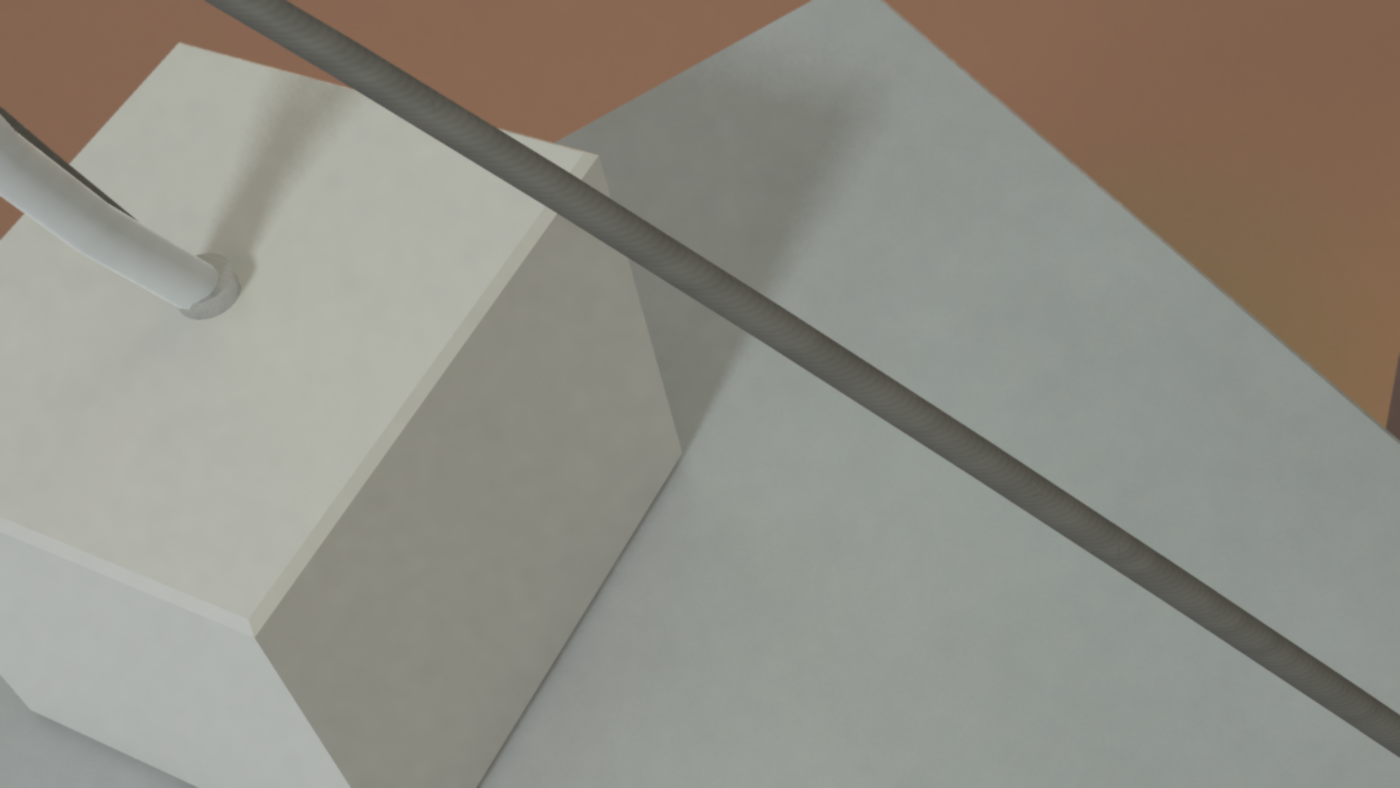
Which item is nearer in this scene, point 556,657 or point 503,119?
point 556,657

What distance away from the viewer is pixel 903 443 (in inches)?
19.21

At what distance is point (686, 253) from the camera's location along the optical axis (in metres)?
0.23

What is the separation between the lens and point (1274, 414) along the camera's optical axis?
0.48 m

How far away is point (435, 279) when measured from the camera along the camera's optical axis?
0.40 m

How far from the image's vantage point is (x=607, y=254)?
0.43 m

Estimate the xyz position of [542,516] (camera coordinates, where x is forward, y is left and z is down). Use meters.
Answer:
(0.437, 0.035, 0.027)

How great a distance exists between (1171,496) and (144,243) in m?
0.24

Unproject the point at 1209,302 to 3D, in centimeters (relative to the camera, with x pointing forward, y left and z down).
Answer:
(50.0, -12.8, -2.3)

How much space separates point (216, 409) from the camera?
0.38 m

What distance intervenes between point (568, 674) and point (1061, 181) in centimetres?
19.1

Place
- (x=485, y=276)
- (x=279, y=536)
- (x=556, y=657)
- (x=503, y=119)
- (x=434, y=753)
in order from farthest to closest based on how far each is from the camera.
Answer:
(x=503, y=119), (x=556, y=657), (x=434, y=753), (x=485, y=276), (x=279, y=536)

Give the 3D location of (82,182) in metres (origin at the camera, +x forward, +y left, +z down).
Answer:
(0.372, 0.116, -0.040)

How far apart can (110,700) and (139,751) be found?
2.8 cm

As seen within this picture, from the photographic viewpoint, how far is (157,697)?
0.41 metres

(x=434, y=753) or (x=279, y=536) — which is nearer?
(x=279, y=536)

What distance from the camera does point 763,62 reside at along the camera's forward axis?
22.87 inches

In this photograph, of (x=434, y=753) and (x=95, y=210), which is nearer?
(x=95, y=210)

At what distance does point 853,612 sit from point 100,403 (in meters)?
0.18

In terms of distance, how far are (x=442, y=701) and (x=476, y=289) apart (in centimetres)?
9.1

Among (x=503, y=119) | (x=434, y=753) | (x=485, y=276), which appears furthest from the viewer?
(x=503, y=119)

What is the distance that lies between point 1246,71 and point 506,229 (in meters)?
1.28

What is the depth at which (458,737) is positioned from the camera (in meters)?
0.43
